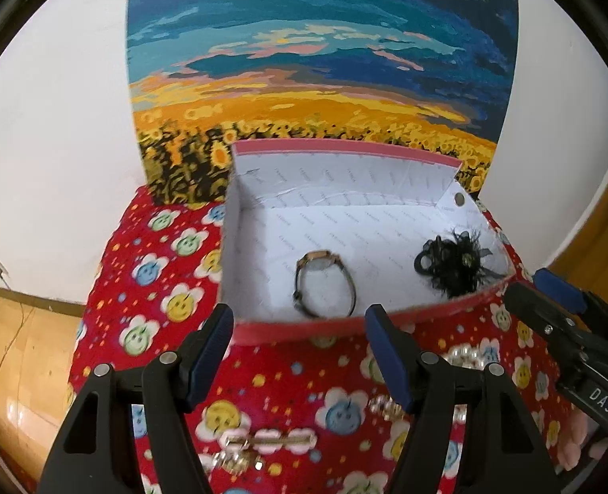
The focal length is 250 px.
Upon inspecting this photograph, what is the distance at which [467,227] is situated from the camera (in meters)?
0.27

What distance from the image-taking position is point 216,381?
159 mm

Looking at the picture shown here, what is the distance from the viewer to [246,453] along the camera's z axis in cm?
12.3

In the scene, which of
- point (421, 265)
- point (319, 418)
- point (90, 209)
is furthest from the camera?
point (90, 209)

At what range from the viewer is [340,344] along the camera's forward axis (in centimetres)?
18.8

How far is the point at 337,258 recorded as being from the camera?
8.63 inches

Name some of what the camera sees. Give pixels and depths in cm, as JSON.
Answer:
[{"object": "box", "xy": [242, 229], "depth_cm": 26.2}]

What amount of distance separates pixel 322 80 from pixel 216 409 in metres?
0.31

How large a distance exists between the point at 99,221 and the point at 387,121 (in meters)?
0.51

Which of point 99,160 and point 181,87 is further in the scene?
point 99,160

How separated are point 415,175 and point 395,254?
4.17 inches

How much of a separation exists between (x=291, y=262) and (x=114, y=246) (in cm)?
21.4

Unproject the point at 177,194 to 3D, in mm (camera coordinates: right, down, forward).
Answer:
(-161, -67, 279)

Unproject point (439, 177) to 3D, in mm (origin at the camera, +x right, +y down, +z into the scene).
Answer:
(177, -90, 275)

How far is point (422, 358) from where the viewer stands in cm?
7.3

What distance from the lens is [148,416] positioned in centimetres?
4.3

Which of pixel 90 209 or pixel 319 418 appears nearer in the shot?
pixel 319 418

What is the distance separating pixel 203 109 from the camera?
21.5 cm
